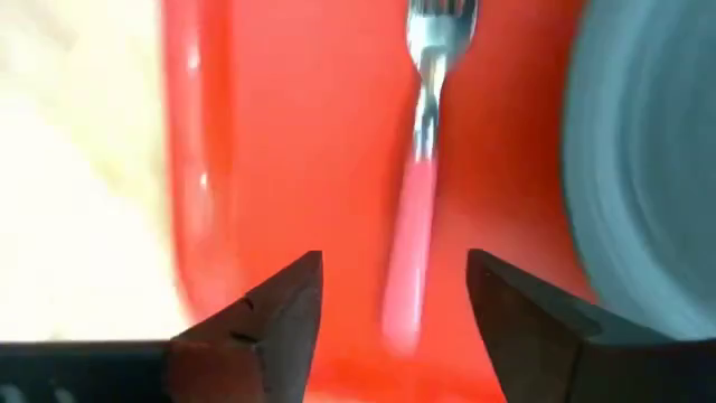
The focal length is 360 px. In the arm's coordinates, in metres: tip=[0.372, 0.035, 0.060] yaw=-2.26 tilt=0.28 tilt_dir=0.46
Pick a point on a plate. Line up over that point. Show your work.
Plate: at (643, 168)
Spot straight below the gripper: (420, 215)
Gap right in the picture: about 0.081 m
Gap up in the picture: about 0.026 m
Picture right, in the arm's axes = (cos(yaw), sin(yaw)) = (cos(-2.26), sin(-2.26)) = (-0.636, -0.772)
Picture up, in the arm's axes = (-sin(yaw), cos(yaw)) = (0.772, -0.636)
Move = gap right * picture right + gap up * picture up = 0.081 * (-0.636, -0.772) + 0.026 * (0.772, -0.636) = (-0.031, -0.079) m
New position = tip + move = (0.372, 0.035) + (-0.031, -0.079) = (0.341, -0.044) m
Length of the move = sqrt((-0.031)^2 + (-0.079)^2) = 0.085 m
Lined up before moving (within 0.02 m)? 0.085 >= 0.02, so no
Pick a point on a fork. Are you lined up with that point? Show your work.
Fork: at (416, 179)
Spot straight below the gripper: (420, 215)
Gap right in the picture: about -0.001 m
Gap up in the picture: about 0.016 m
Picture right, in the arm's axes = (cos(yaw), sin(yaw)) = (cos(-2.26), sin(-2.26)) = (-0.636, -0.772)
Picture up, in the arm's axes = (-sin(yaw), cos(yaw)) = (0.772, -0.636)
Move = gap right * picture right + gap up * picture up = -0.001 * (-0.636, -0.772) + 0.016 * (0.772, -0.636) = (0.013, -0.009) m
New position = tip + move = (0.372, 0.035) + (0.013, -0.009) = (0.385, 0.026) m
Length of the move = sqrt(0.013^2 + (-0.009)^2) = 0.016 m
Lined up (within 0.02 m)? 0.016 < 0.02, so yes
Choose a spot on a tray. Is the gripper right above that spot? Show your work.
Tray: at (285, 123)
Spot straight below the gripper: (420, 215)
Gap right in the picture: about -0.064 m
Gap up in the picture: about 0.040 m
Picture right, in the arm's axes = (cos(yaw), sin(yaw)) = (cos(-2.26), sin(-2.26)) = (-0.636, -0.772)
Picture up, in the arm's axes = (-sin(yaw), cos(yaw)) = (0.772, -0.636)
Move = gap right * picture right + gap up * picture up = -0.064 * (-0.636, -0.772) + 0.040 * (0.772, -0.636) = (0.072, 0.024) m
New position = tip + move = (0.372, 0.035) + (0.072, 0.024) = (0.444, 0.059) m
Length of the move = sqrt(0.072^2 + 0.024^2) = 0.076 m
Lined up (within 0.02 m)? 0.076 >= 0.02, so no
